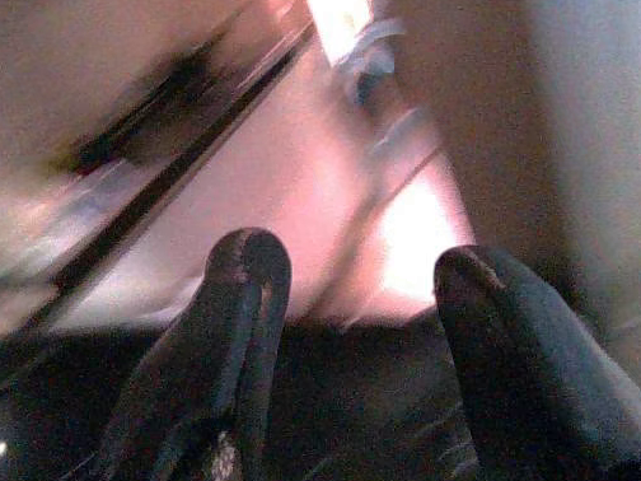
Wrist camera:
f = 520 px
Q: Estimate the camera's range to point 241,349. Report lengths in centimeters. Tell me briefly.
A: About 6.7 cm.
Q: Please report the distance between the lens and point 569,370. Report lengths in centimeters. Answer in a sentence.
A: The depth is 6.4 cm.
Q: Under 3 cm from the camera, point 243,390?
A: No
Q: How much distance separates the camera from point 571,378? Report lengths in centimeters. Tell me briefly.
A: 6.3 cm from the camera.
